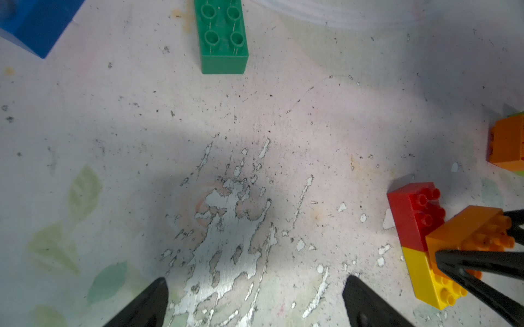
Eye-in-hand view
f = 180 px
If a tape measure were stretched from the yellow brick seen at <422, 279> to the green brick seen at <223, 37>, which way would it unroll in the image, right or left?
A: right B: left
B: left
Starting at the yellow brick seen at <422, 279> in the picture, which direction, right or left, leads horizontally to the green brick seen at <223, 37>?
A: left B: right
A: left
